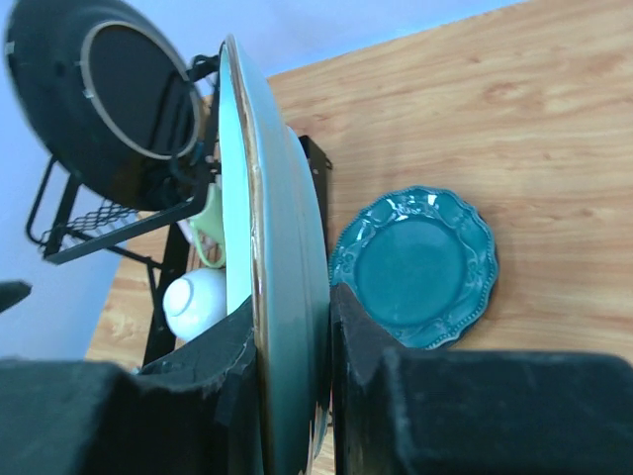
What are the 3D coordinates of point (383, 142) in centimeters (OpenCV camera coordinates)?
(9.9, -14.0, 62.8)

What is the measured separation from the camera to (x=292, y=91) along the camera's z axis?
2.619 feet

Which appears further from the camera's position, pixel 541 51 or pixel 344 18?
pixel 344 18

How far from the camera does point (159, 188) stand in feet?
1.344

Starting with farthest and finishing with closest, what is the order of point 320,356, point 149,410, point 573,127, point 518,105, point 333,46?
point 333,46, point 518,105, point 573,127, point 320,356, point 149,410

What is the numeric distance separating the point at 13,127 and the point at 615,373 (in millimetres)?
987

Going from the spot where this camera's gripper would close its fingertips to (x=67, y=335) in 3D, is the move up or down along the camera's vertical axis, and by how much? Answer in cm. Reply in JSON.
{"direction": "down", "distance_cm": 18.3}

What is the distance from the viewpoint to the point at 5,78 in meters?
0.783

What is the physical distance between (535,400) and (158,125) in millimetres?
439

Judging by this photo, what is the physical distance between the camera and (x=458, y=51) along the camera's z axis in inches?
24.23

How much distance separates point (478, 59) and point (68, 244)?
1.980ft

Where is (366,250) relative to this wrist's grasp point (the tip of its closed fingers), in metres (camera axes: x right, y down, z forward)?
(0.068, 0.000, 0.396)

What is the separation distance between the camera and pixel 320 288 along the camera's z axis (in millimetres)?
117

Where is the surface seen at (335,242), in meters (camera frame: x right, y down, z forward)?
(0.028, 0.008, 0.603)

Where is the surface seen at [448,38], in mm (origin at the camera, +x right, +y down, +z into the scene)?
(201, -303, 635)

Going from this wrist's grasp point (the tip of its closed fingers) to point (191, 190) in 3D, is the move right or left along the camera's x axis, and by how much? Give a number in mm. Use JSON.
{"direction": "left", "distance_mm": 119}

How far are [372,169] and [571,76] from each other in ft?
0.894

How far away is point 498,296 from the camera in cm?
45.5

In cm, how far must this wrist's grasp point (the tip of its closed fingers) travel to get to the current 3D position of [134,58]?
36.3

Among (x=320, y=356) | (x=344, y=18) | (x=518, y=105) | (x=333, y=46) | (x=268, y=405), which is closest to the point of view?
(x=268, y=405)

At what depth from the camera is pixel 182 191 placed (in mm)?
417

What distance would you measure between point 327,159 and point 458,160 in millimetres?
203

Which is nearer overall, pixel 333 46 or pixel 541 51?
pixel 541 51

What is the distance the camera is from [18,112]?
80.0cm

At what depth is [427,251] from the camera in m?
0.498

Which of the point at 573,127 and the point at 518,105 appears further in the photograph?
the point at 518,105

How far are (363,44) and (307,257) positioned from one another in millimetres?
720
